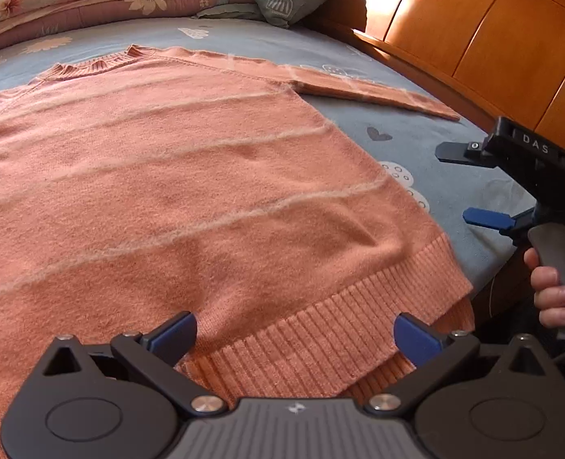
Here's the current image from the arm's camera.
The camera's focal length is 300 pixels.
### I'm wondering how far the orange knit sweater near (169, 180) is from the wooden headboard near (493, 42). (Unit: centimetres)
79.8 cm

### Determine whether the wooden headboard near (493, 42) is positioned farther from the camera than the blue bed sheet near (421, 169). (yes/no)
yes

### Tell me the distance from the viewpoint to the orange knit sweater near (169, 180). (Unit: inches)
8.5 in

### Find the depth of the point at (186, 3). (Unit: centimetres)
77.2 cm

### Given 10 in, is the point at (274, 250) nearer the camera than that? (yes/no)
yes

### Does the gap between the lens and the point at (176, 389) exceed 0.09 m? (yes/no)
no

